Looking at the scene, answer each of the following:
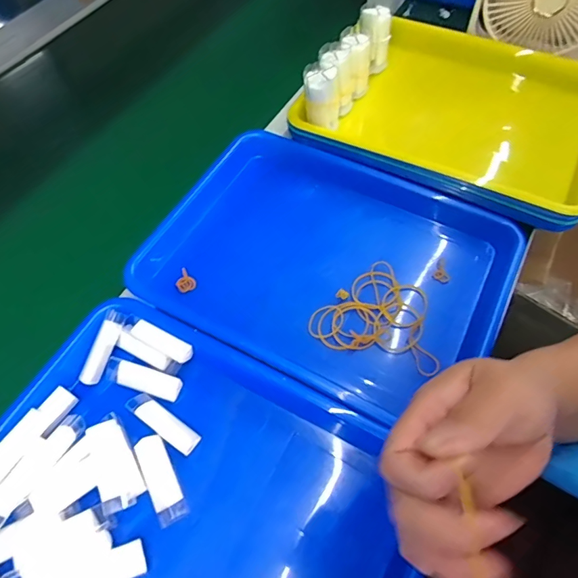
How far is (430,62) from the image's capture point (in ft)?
1.96

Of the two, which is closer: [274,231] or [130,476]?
[130,476]

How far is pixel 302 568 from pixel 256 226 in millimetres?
331

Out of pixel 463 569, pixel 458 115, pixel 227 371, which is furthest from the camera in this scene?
pixel 458 115

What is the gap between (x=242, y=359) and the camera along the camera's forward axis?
37.2cm

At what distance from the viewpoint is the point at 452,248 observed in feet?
1.51

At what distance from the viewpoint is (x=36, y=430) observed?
34.6 centimetres

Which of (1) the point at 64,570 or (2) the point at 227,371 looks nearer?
(1) the point at 64,570

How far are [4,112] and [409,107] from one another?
1062mm

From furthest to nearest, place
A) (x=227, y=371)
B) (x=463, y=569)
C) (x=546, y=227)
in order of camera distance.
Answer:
(x=546, y=227) > (x=227, y=371) > (x=463, y=569)

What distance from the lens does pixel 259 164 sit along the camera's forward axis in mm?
505

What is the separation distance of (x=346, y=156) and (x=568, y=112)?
32.8 cm

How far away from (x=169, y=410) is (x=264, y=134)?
319mm

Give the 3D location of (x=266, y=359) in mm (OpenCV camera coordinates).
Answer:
(-19, 60, 369)

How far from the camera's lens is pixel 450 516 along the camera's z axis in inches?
7.25

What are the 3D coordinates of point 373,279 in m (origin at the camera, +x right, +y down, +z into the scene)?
(0.084, -0.009, 0.434)

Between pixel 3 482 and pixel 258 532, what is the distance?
7.59 inches

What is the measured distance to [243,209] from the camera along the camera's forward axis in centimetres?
49.5

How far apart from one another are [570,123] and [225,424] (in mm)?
590

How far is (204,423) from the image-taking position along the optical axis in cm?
36.7

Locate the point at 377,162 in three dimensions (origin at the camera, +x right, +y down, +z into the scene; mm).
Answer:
(95, -137, 471)

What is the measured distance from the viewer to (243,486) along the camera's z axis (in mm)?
348

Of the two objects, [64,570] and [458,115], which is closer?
[64,570]
